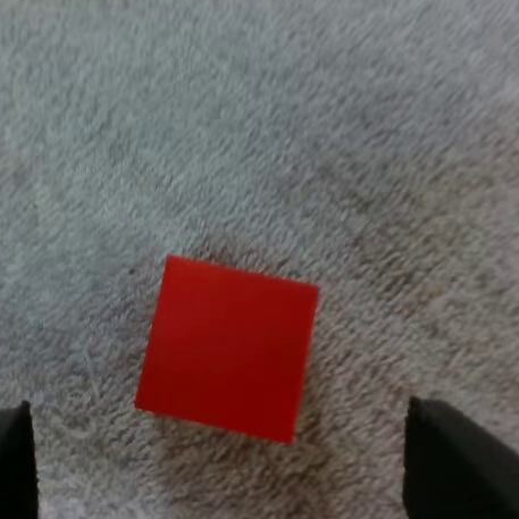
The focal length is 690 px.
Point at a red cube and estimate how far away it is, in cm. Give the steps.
Pixel: (224, 366)
Endpoints: (213, 425), (245, 271)
Apparent span = √((245 - 213)² + (425 - 271)²) = 157 px
Real span ≈ 3.8 cm
Depth = focal length × real span / apparent span = 690 × 3.8 / 157 = 16.7 cm
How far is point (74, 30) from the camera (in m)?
0.220
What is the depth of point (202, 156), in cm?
21.2
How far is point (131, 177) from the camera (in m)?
0.212
